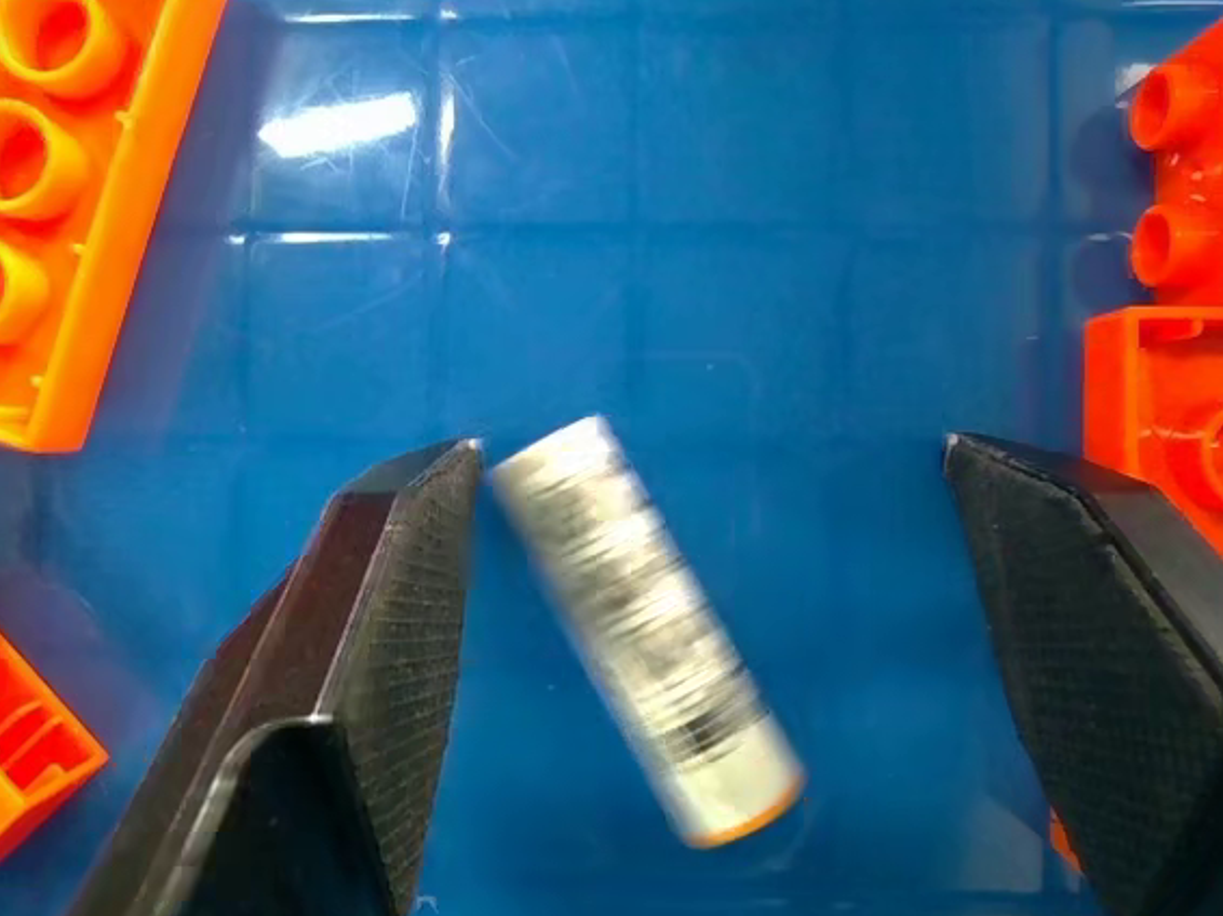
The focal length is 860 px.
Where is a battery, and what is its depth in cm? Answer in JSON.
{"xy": [644, 629], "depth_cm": 9.8}
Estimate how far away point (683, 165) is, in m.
0.11
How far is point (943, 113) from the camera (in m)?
0.11
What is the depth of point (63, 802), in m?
0.11
